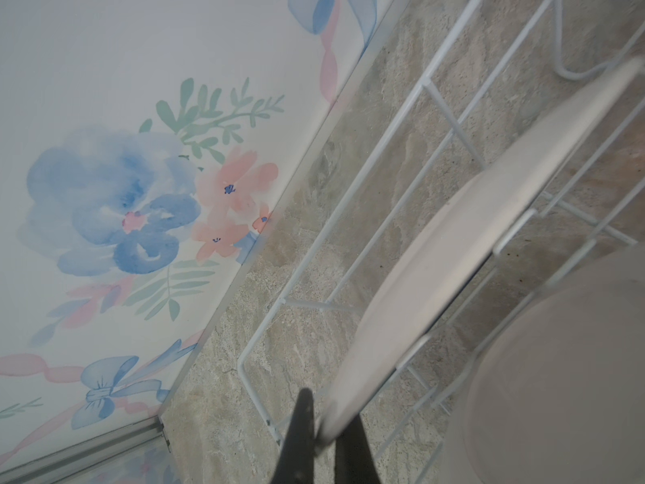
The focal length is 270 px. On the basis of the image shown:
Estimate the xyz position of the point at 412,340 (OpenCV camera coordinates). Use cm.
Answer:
(2.0, 2.1, 6.0)

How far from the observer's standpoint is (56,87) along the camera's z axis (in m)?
0.184

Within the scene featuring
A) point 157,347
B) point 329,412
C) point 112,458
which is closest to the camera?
point 329,412

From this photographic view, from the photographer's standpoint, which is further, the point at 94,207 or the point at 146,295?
the point at 146,295

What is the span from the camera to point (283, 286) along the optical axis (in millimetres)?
325

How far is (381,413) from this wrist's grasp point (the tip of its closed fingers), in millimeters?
186

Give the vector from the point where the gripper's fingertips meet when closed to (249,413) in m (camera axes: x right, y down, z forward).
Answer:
(-0.089, 0.148, 0.241)

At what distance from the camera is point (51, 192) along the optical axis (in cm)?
21.3

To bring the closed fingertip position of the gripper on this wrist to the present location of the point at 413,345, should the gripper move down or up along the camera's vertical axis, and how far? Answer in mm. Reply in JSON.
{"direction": "up", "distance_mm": 31}

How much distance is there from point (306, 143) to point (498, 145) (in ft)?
0.679

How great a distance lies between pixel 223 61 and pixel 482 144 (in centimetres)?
22.9

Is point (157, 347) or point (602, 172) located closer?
point (602, 172)

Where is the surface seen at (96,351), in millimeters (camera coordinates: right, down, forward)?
(-278, 126, 325)

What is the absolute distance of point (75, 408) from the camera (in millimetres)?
355

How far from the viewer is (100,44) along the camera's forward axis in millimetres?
186

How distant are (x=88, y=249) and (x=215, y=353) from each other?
20.4 cm

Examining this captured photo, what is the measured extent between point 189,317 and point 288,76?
326 millimetres

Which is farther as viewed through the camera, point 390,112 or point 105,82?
point 390,112

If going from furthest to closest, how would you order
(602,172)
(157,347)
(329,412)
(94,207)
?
(157,347), (94,207), (602,172), (329,412)

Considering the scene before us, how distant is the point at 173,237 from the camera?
0.996 ft

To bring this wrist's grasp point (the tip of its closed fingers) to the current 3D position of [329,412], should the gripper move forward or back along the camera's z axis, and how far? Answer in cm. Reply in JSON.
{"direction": "back", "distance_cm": 1.7}

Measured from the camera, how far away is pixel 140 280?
12.09 inches

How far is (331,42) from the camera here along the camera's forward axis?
0.290 m

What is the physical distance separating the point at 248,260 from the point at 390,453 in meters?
0.258

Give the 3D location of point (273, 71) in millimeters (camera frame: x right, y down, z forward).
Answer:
(-48, -156, 270)

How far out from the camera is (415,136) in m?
0.255

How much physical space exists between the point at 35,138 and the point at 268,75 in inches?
7.42
